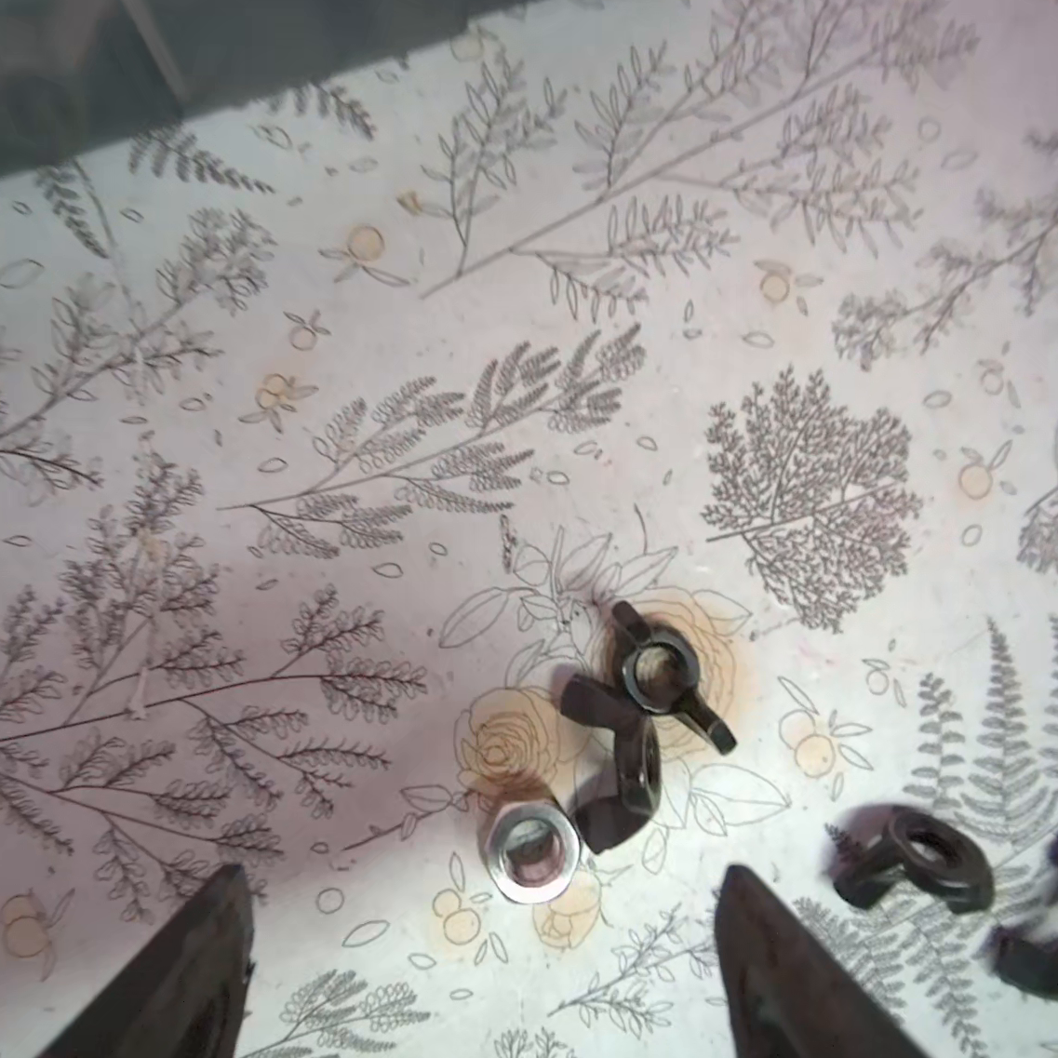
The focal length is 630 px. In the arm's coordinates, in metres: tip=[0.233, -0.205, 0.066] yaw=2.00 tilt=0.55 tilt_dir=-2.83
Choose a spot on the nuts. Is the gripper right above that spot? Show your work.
Nuts: pixel (661, 672)
Spot straight below the gripper: (464, 785)
Error right in the picture: about 0.048 m
Error up in the picture: about 0.026 m
Picture right, in the arm's axes = (cos(yaw), sin(yaw)) = (cos(2.00), sin(2.00)) = (-0.416, 0.909)
Picture up, in the arm's axes = (-sin(yaw), cos(yaw)) = (-0.909, -0.416)
Move = error right * picture right + error up * picture up = 0.048 * (-0.416, 0.909) + 0.026 * (-0.909, -0.416) = (-0.044, 0.033) m
Goal = tip + move = (0.233, -0.205) + (-0.044, 0.033) = (0.189, -0.172) m
Distance to move = sqrt((-0.044)^2 + 0.033^2) = 0.055 m
Lined up (within 0.02 m)? 0.055 >= 0.02, so no
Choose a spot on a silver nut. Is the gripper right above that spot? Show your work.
Silver nut: pixel (531, 850)
Spot straight below the gripper: (464, 785)
Error right in the picture: about 0.017 m
Error up in the picture: about -0.014 m
Picture right, in the arm's axes = (cos(yaw), sin(yaw)) = (cos(2.00), sin(2.00)) = (-0.416, 0.909)
Picture up, in the arm's axes = (-sin(yaw), cos(yaw)) = (-0.909, -0.416)
Move = error right * picture right + error up * picture up = 0.017 * (-0.416, 0.909) + (-0.014) * (-0.909, -0.416) = (0.006, 0.021) m
Goal = tip + move = (0.233, -0.205) + (0.006, 0.021) = (0.239, -0.184) m
Distance to move = sqrt(0.006^2 + 0.021^2) = 0.022 m
Lined up (within 0.02 m)? 0.022 >= 0.02, so no
